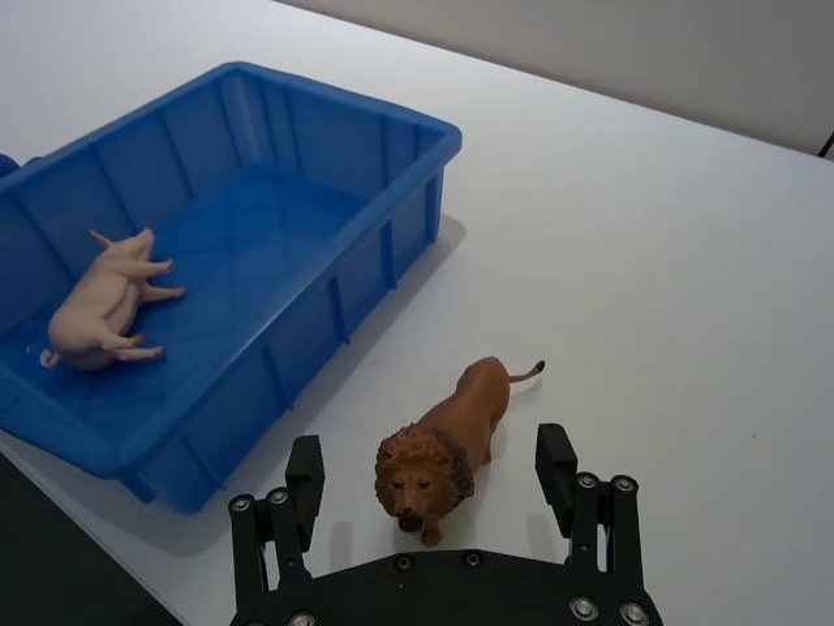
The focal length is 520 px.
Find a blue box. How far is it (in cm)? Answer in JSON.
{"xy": [391, 121], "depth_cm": 30.1}
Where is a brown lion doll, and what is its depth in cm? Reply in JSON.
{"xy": [445, 434], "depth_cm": 17.2}
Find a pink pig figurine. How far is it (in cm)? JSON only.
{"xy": [110, 298], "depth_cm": 25.7}
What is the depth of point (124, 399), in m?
0.251
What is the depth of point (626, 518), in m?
0.140
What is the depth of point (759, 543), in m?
0.214
